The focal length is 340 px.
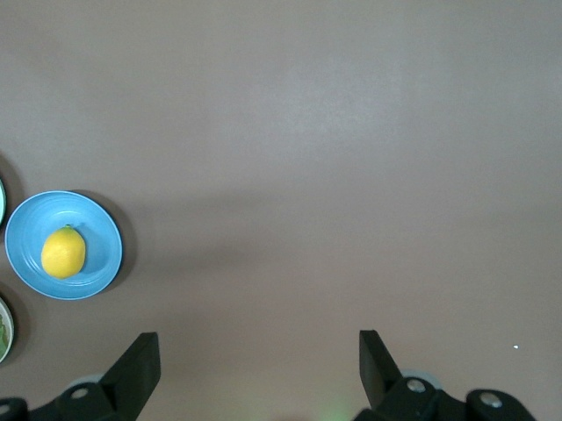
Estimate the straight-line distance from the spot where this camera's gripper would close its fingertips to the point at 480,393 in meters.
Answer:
0.095

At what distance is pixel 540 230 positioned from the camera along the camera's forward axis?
25.10 inches

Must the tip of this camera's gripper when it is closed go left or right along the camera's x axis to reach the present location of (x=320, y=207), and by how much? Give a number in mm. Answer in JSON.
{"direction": "right", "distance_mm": 78}

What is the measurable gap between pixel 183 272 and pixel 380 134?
1.428 feet

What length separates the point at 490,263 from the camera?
2.120ft

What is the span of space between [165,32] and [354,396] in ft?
2.508

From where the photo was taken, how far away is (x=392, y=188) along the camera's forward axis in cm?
61.3

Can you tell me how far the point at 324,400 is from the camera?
687mm

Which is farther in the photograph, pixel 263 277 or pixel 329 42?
pixel 263 277

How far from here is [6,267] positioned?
614 millimetres

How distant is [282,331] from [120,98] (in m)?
0.512

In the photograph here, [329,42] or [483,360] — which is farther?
[483,360]

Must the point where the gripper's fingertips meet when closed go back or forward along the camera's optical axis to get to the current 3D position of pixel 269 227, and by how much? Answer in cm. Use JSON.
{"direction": "forward", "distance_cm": 45.5}

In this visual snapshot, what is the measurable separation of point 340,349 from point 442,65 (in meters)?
0.555

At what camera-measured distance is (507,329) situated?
0.672m

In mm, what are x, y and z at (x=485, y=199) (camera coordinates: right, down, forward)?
(373, -23, 623)

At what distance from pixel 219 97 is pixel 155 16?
0.163 metres

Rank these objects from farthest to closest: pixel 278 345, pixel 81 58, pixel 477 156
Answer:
pixel 278 345, pixel 477 156, pixel 81 58

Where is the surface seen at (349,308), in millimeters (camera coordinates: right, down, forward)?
(127, 185, 652)

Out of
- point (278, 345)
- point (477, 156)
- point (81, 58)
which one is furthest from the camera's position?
point (278, 345)

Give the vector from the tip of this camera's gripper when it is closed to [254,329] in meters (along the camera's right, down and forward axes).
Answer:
(-0.045, 0.167, 0.490)

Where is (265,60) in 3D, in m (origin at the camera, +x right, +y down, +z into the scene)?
(-0.029, -0.255, 0.568)

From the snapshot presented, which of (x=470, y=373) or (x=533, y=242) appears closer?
(x=533, y=242)

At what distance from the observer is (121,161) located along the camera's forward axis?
589 millimetres

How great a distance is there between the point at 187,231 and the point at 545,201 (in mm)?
665

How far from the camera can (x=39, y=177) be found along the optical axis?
588 mm

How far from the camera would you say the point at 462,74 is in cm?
58.2
